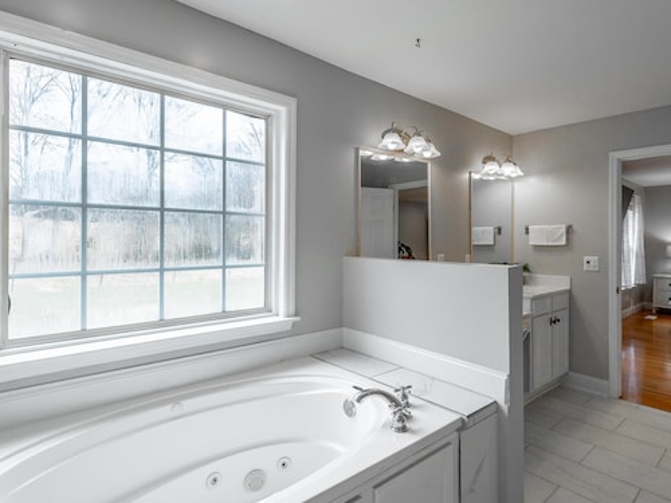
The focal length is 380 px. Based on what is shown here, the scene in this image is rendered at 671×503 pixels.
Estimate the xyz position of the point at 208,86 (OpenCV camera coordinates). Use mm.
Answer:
(-615, -815, 1959)

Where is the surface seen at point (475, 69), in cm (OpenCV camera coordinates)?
(88, -114, 233)

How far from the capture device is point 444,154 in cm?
307

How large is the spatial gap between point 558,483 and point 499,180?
2533 mm

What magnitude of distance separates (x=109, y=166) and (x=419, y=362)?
1752 mm

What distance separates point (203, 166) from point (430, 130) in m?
1.75

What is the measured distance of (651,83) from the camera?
238cm

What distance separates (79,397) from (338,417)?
1093mm

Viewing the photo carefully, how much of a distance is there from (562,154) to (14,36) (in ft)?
12.2

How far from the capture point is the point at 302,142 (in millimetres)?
2277

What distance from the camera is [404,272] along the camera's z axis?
207cm

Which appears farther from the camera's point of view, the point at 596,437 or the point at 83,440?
the point at 596,437

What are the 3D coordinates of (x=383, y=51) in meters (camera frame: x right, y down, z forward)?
(0.28, -1.15, 2.18)

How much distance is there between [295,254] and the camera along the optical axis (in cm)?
227

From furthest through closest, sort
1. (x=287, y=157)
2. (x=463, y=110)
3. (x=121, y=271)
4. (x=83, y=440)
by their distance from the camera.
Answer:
1. (x=463, y=110)
2. (x=287, y=157)
3. (x=121, y=271)
4. (x=83, y=440)

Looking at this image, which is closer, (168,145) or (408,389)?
(408,389)

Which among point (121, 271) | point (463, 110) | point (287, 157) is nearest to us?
point (121, 271)

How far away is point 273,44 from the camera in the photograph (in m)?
2.16

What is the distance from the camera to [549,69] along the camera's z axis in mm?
2265

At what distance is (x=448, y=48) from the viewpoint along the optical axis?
2.11m

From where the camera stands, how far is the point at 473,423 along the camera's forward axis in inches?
59.9

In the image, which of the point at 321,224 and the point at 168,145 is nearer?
the point at 168,145

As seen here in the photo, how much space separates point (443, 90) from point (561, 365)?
8.15 ft
